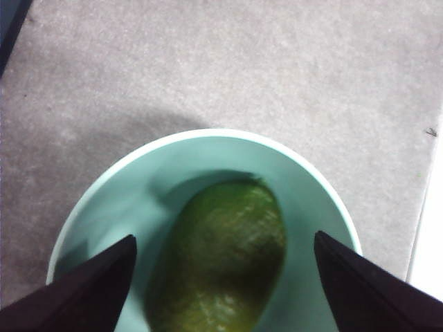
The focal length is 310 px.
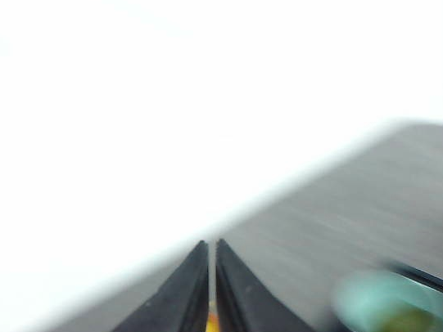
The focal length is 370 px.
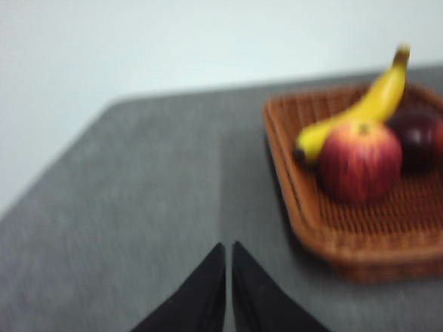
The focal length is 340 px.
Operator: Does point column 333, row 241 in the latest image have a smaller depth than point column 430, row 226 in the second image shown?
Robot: Yes.
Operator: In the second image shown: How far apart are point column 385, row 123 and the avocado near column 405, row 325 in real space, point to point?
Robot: About 700 mm.
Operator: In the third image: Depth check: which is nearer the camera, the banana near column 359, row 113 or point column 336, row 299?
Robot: Point column 336, row 299.
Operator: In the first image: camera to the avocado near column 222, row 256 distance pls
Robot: About 124 mm.
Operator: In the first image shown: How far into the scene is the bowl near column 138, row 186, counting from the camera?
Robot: About 144 mm.
